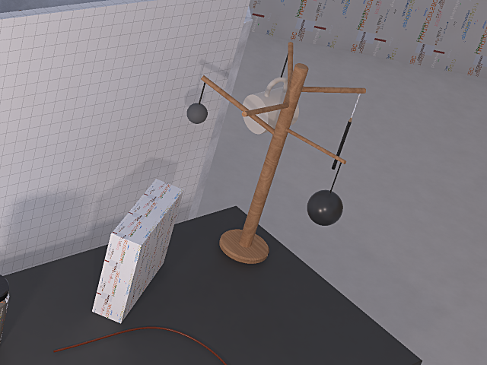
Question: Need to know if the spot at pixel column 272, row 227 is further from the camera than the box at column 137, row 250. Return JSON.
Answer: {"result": true}

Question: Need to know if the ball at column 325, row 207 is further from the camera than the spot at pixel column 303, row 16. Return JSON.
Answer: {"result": false}

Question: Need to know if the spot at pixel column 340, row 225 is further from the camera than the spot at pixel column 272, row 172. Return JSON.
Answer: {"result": true}

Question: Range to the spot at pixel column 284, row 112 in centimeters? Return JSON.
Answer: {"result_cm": 212}

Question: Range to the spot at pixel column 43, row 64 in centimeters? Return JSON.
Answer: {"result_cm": 200}

